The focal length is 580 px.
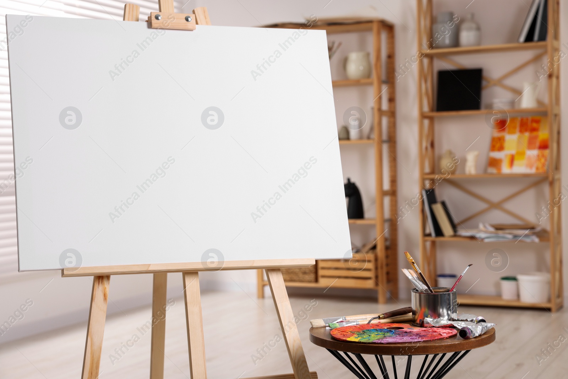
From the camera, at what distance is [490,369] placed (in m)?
2.57

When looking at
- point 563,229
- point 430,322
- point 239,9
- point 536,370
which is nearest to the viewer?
point 430,322

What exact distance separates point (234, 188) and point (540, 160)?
2.72 m

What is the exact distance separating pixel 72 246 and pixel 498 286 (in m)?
3.19

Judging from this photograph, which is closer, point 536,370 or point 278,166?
point 278,166

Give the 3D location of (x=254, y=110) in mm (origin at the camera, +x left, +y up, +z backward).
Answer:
(91, 240, -1773)

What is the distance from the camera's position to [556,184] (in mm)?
3689

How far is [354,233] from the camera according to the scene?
4.41m

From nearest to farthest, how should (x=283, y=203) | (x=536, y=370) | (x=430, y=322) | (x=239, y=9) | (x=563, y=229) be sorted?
(x=430, y=322) < (x=283, y=203) < (x=536, y=370) < (x=563, y=229) < (x=239, y=9)

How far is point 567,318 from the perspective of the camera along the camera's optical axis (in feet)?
11.2

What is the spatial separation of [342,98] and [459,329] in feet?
10.2

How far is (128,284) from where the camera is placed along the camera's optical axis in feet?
13.5

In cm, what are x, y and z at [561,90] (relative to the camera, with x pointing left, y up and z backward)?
(-178, 64, -374)

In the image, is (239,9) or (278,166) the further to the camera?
(239,9)

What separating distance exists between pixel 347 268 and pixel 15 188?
2.87m

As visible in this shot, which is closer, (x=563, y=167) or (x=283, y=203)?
(x=283, y=203)

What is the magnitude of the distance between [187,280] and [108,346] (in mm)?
1734

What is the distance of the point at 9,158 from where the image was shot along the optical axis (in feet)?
11.2

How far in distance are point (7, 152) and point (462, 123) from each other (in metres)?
2.93

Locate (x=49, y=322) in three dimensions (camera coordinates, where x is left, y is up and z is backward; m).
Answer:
(1.44, -0.81, -3.57)

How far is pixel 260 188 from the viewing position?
1717 mm

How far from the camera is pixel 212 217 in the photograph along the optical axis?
1675 mm

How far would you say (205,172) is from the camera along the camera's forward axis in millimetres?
1701
